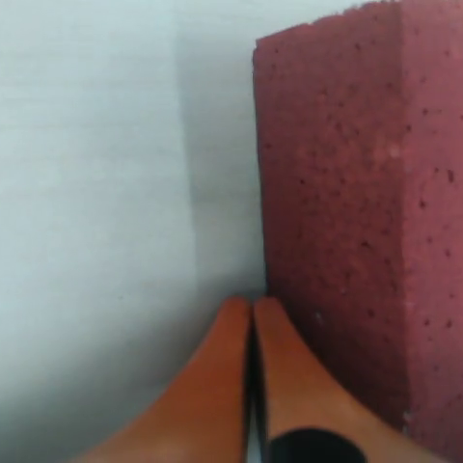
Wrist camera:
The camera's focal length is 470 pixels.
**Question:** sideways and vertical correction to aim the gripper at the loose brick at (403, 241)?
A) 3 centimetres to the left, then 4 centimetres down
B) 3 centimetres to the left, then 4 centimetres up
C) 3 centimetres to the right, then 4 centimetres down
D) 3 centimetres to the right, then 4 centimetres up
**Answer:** D)

